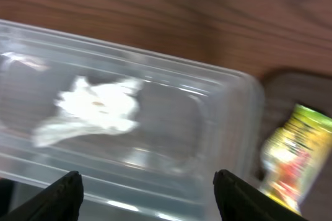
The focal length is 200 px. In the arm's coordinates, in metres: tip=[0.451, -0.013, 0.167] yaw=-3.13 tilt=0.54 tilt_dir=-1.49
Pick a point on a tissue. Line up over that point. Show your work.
Tissue: pixel (92, 109)
Spot straight below the gripper: (150, 146)
Error right in the image ≈ -0.076 m
Error up in the image ≈ 0.048 m
Image right, in the arm's axes = (cos(yaw), sin(yaw)) = (cos(-3.13), sin(-3.13)) = (-1.000, -0.012)
Image up, in the arm's axes = (-sin(yaw), cos(yaw)) = (0.012, -1.000)
Move = error right × image right + error up × image up = -0.076 × (-1.000, -0.012) + 0.048 × (0.012, -1.000) = (0.077, -0.047) m
Goal = tip + move = (0.451, -0.013) + (0.077, -0.047) = (0.528, -0.060) m
Distance to move = √(0.077² + (-0.047)²) = 0.090 m
Lined up to begin with (within 0.02 m)? 0.090 ≥ 0.02, so no
